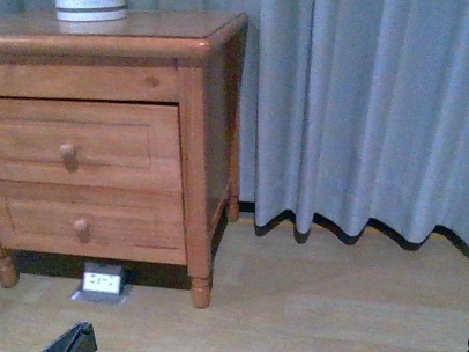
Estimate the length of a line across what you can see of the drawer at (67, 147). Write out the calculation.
Actual size ~ 14.0 cm
Endpoints: (66, 184), (70, 100)
Size in the image = sqrt((70 - 66)**2 + (184 - 100)**2) = 84 px
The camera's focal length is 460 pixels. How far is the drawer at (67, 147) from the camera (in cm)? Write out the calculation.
Distance = focal length * actual size / size in the image = 460 * 14.0 / 84 = 76.7 cm
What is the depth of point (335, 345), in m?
0.85
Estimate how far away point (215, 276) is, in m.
1.03
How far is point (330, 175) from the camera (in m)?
1.02
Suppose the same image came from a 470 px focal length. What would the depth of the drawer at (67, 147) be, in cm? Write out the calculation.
Distance = focal length * actual size / size in the image = 470 * 14.0 / 84 = 78.3 cm
